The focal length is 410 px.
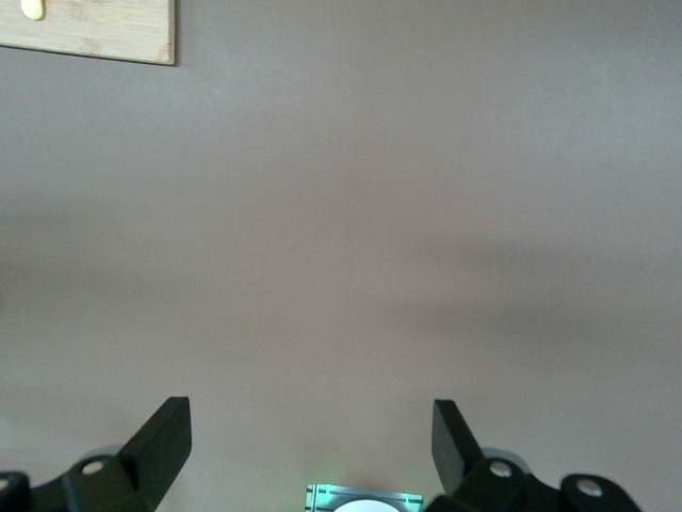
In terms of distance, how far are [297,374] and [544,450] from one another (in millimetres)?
411

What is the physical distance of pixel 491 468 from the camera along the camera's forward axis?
0.104 meters

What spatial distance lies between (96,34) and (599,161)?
0.643 meters

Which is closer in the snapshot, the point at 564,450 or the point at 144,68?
the point at 144,68

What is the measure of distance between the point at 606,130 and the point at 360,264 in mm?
355

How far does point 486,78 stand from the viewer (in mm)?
501

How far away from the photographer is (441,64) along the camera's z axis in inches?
19.62

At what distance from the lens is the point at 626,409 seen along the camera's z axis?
24.59 inches

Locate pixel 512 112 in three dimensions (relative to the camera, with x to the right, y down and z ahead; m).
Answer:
(0.210, -0.181, 0.511)

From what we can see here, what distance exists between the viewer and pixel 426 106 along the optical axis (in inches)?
20.18

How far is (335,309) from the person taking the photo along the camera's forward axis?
0.596 metres

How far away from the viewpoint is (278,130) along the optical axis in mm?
528

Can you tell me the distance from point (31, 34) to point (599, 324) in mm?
836

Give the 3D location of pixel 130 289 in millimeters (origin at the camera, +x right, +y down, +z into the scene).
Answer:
(-311, 47, 599)

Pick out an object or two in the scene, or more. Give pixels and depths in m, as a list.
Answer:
- cutting board (97,26): 0.489 m

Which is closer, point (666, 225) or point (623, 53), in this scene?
point (623, 53)

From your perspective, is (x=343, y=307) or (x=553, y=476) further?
(x=553, y=476)

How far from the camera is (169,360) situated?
631 millimetres
